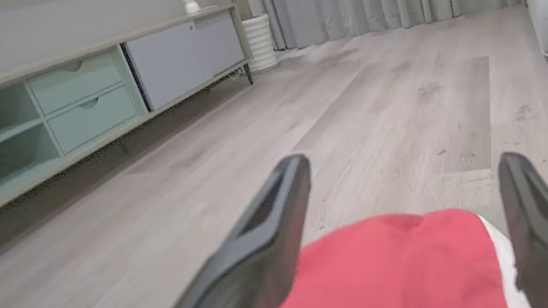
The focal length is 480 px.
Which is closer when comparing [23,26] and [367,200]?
[367,200]

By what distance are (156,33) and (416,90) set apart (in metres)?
1.191

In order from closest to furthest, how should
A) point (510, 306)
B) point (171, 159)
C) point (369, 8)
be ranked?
point (510, 306) → point (171, 159) → point (369, 8)

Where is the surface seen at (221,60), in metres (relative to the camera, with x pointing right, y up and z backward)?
(-0.276, 0.517, -2.745)

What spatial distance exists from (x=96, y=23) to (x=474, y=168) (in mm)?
1993

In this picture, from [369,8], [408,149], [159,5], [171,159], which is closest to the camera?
[408,149]

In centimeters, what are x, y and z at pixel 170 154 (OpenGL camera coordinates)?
(-41.9, 0.1, -217.0)

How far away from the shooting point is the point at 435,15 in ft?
11.060

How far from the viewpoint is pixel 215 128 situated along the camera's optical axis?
7.670 ft

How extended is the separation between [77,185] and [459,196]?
160.2cm

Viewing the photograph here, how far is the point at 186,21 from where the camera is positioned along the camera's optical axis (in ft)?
8.189

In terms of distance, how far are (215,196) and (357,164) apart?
45.8cm

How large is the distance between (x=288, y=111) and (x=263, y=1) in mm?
1926

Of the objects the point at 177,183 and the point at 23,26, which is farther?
the point at 23,26

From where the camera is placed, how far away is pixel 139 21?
8.968ft

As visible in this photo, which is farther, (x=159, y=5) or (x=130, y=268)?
(x=159, y=5)

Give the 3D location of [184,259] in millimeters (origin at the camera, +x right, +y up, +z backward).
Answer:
(-214, -263, -1298)

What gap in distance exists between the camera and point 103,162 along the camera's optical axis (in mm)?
2367

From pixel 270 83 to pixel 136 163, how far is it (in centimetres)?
98.3

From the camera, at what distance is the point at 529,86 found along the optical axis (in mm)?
1603

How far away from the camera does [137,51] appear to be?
217.7 centimetres

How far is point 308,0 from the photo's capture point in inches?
146.18

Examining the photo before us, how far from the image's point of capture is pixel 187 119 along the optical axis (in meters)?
2.680
